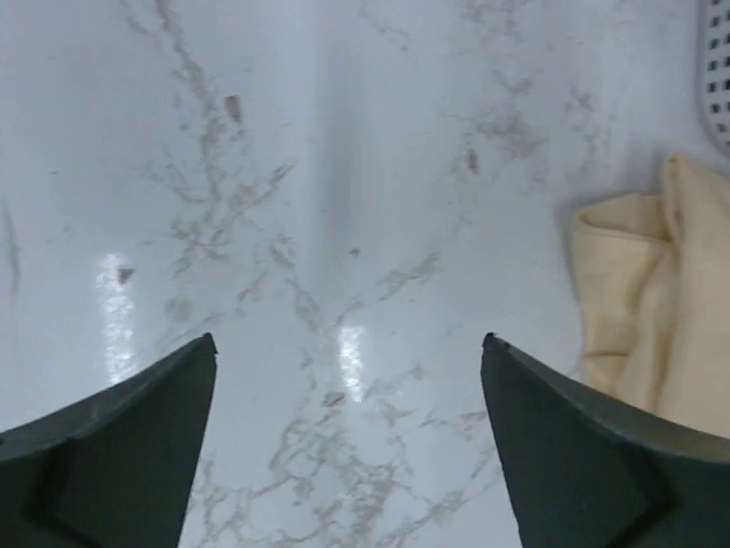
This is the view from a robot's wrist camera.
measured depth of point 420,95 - 0.26 metres.
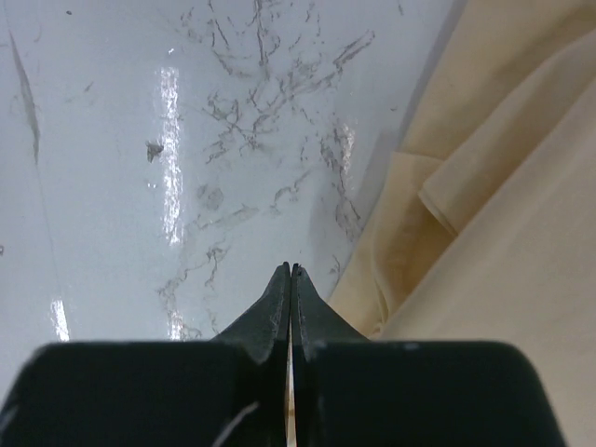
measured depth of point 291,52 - 0.14 metres.
